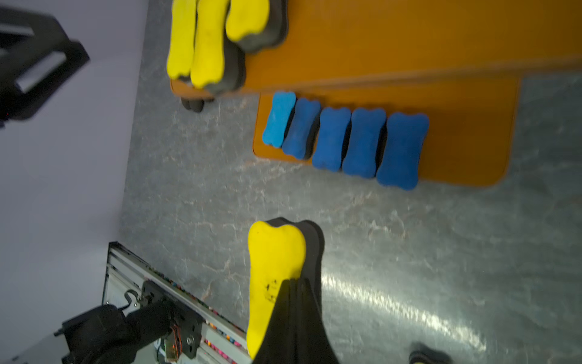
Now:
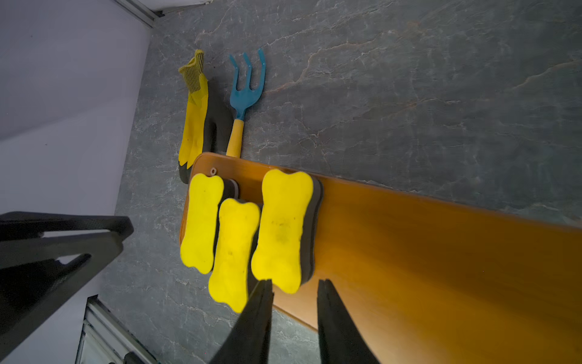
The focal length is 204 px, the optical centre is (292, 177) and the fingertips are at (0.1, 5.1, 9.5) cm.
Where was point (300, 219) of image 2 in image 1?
out of view
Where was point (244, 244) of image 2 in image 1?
[219, 17]
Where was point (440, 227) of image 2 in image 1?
out of view
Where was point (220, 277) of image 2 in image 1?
[199, 60]
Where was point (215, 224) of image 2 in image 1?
[194, 23]
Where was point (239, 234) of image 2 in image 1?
[214, 11]
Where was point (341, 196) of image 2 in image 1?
out of view
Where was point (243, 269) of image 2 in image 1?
[219, 39]
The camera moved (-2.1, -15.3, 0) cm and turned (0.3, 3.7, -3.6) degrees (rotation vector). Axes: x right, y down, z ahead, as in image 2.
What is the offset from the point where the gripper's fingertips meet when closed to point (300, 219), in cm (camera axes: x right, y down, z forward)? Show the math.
Same point in image 1: out of view, so can't triangulate
Estimated depth ≈ 12.7 cm
Right of the camera ≈ 0.5 cm
Down from the camera ≈ 2.4 cm
Offset = (right, down, depth) - fingertips = (0.5, 2.4, 12.7) - (0.1, 5.1, 9.5) = (0.4, -2.7, 3.2) cm
Is that point where the fingertips would close? no
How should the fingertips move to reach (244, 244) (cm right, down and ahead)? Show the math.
Same point in image 1: (219, 17)
Lens distortion: small
With the camera's turn undone = (219, 17) rotated by (-0.3, -3.7, 3.6) degrees = (215, 10)
Disparity in y = 10 - 244 = -234 px
Pixels from centre = 10 - 177 = -167 px
Depth = (focal length · move down - pixels from centre · move ahead) / disparity = (204 · (-15.3) - (-167) · 0) / (-234) = (-3121.2 - 0) / (-234) = -3121.2 / (-234) = 13.3 cm
Right of the camera ≈ -3.1 cm
Down from the camera ≈ 4.1 cm
Offset = (right, down, depth) - fingertips = (-3.1, 4.1, 13.3) - (0.1, 5.1, 9.5) = (-3.2, -1.0, 3.8) cm
Is that point where the fingertips would close? no
